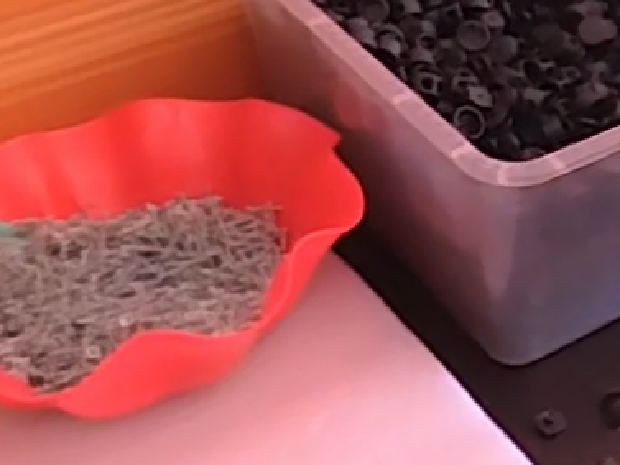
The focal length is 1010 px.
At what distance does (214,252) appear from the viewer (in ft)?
1.724

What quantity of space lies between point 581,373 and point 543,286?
0.066m

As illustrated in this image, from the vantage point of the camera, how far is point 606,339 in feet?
1.609

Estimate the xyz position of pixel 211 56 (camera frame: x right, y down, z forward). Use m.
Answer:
(-0.058, -0.107, 0.631)

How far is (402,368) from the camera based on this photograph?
467 millimetres

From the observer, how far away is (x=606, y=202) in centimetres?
42.3

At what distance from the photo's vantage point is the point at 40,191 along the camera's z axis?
0.579 m

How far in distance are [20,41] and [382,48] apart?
0.218 metres

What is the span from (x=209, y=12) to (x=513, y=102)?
216mm

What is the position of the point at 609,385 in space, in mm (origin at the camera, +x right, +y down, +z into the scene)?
(143, 73, 468)

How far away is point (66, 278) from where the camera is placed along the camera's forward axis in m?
0.508

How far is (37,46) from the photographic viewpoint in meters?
0.606

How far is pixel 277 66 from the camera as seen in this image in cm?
62.7

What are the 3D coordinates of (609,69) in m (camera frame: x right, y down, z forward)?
(0.165, -0.090, 0.540)

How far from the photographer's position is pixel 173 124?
57.5cm

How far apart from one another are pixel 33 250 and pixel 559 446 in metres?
0.277

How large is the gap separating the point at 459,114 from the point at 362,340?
118 mm
